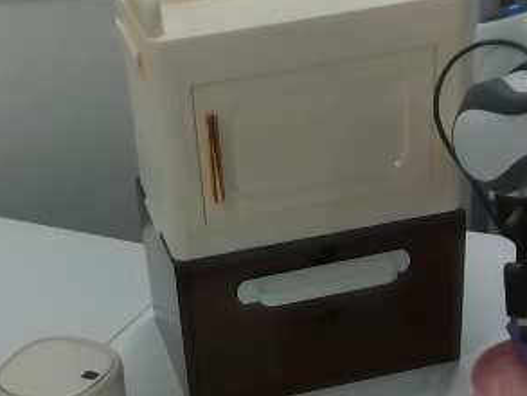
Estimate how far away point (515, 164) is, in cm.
94.9
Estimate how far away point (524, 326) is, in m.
1.17
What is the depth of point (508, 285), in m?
1.13
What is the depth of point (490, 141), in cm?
95.3
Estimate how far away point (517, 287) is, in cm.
112.9
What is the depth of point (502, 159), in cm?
95.3
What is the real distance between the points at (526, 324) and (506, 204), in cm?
13.2
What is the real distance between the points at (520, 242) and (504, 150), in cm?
21.1
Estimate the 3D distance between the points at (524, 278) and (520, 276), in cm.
0.4
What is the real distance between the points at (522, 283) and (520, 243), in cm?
4.4
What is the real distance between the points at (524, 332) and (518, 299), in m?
0.04
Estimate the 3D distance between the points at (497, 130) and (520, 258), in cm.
22.8
